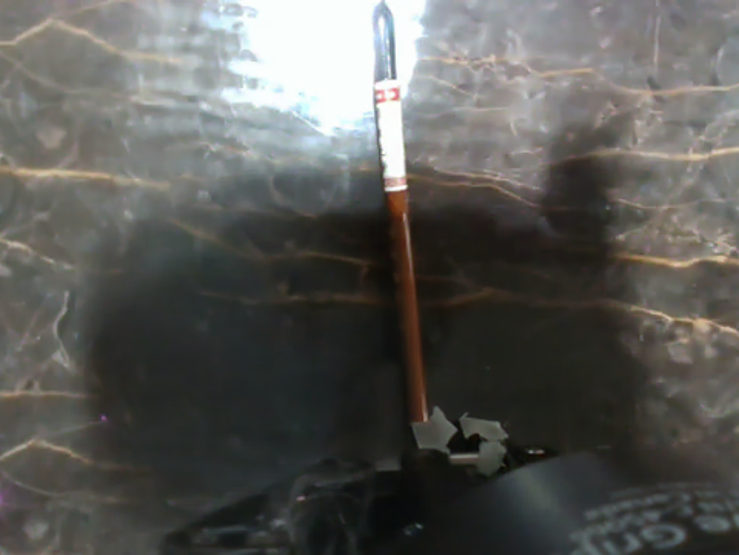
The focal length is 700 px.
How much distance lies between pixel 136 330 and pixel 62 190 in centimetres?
5.4

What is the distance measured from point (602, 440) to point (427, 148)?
0.430 ft

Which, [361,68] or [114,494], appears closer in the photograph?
[361,68]

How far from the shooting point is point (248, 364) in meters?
0.252

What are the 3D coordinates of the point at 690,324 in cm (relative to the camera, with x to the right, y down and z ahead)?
(11.8, 1.7, 26.5)

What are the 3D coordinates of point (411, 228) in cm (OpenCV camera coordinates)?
(1.5, -1.7, 24.7)

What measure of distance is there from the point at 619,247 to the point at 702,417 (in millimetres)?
77

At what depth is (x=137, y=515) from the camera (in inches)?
10.28

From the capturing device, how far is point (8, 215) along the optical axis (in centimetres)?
23.2

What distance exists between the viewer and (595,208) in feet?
0.826

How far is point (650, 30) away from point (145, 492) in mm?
243

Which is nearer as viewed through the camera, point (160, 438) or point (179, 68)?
point (179, 68)

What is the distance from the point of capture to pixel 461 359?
0.260m

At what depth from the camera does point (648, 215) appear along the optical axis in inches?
10.01

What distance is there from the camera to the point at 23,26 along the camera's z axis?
0.220 metres

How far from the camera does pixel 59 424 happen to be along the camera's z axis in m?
0.250

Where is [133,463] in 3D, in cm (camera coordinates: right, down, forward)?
(-8.8, 6.9, 25.6)

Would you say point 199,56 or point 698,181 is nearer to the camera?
point 199,56

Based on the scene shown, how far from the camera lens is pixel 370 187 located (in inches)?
9.53

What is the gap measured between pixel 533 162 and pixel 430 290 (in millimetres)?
57
